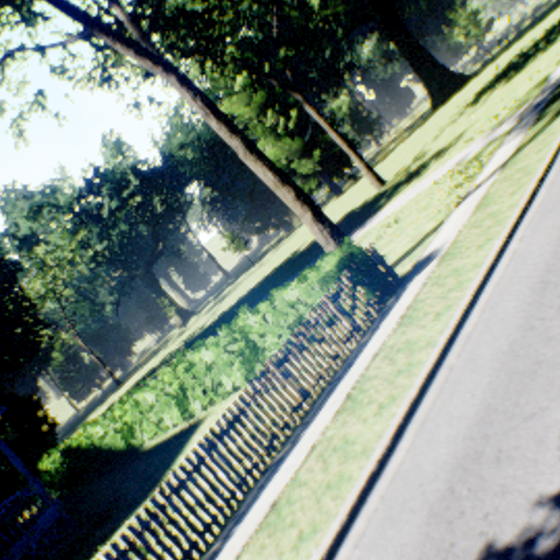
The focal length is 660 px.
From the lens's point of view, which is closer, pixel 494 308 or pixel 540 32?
pixel 494 308

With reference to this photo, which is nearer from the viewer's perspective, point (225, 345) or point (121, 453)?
point (225, 345)

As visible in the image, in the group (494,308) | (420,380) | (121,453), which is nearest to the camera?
(420,380)

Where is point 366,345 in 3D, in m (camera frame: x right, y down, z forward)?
(1.71, 1.39, 14.09)

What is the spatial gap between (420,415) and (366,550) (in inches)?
99.6

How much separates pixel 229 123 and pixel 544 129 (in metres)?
9.05

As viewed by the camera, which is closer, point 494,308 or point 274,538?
point 274,538

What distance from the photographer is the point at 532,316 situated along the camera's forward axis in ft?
31.6

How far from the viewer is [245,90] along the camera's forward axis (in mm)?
73041

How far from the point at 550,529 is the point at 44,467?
28749mm

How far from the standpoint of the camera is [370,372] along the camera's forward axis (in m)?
12.3

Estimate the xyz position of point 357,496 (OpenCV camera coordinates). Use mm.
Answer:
(927, 2727, 8401)

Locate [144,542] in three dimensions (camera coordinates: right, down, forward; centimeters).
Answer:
(-216, 411, 1010)

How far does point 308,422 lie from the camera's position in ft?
40.7

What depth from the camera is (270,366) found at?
523 inches

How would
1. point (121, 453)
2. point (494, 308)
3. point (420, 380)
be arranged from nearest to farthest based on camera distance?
point (420, 380)
point (494, 308)
point (121, 453)

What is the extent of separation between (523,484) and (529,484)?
7cm

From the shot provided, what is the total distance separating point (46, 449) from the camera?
30924 mm

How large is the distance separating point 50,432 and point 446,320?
42.2 meters

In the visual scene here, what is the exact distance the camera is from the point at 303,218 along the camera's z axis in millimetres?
19219

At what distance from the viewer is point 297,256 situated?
47.9 m

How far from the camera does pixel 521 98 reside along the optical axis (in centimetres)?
3081

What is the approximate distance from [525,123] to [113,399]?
52.9 m
